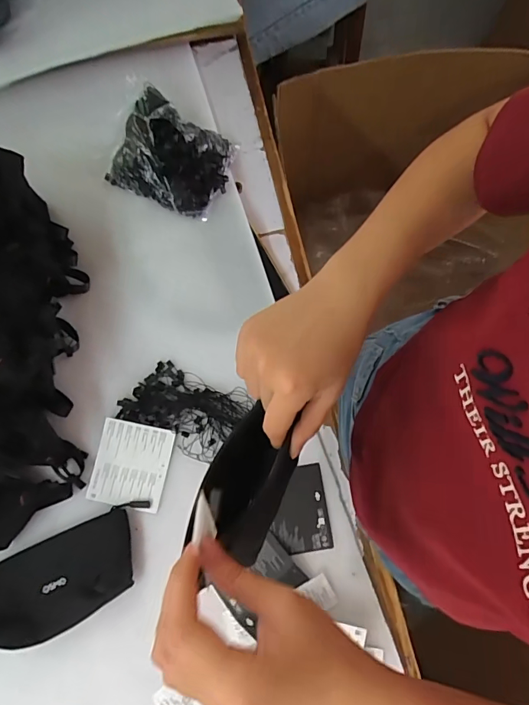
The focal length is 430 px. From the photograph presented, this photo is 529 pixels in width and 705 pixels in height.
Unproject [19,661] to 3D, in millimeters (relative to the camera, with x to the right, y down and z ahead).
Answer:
(-268, 338, 494)

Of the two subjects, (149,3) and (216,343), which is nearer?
(216,343)

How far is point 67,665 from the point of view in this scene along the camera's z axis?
0.499 metres

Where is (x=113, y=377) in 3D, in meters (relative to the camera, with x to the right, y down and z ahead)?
(-0.193, 0.031, 0.562)

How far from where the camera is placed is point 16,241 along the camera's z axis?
49.3 centimetres

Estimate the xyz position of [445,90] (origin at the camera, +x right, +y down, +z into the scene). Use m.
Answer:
(0.410, -0.595, 0.949)

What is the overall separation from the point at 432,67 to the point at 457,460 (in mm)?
889

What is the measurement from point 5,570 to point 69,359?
251 mm

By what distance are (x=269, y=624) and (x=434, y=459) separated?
152mm

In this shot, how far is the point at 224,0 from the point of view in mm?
599

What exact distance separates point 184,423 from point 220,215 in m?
0.276

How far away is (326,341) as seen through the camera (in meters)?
0.292

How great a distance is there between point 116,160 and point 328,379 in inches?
18.89

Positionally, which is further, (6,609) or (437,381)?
(6,609)

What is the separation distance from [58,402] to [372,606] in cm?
44.2

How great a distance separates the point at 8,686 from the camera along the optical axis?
0.494 m

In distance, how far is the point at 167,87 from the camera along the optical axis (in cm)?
56.0

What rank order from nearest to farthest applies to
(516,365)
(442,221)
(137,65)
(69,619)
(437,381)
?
(516,365), (437,381), (442,221), (69,619), (137,65)

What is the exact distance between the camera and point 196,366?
0.560 m

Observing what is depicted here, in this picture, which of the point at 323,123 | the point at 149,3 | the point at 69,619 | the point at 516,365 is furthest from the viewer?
the point at 323,123

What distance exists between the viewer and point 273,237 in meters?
0.597

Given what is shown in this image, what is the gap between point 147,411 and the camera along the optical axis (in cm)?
54.9

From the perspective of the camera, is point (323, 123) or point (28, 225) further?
point (323, 123)
